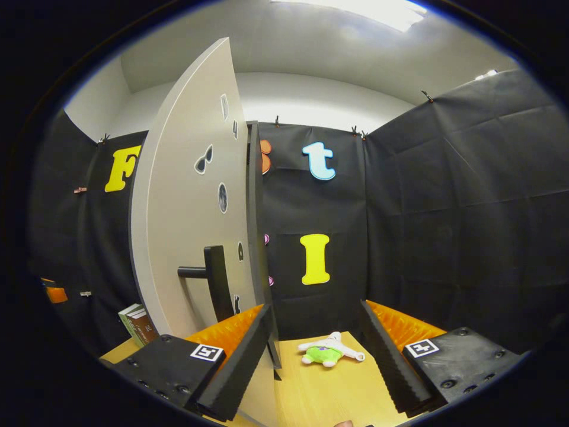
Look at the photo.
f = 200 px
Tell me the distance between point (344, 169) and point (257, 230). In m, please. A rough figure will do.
Approx. 0.84 m
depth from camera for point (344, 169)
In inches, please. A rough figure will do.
Approx. 42 in
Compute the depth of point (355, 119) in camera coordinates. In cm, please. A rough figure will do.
Approx. 130 cm
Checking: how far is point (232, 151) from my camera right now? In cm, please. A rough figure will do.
Approx. 35 cm
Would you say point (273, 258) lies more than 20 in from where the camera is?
Yes
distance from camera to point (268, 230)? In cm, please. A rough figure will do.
Approx. 95 cm
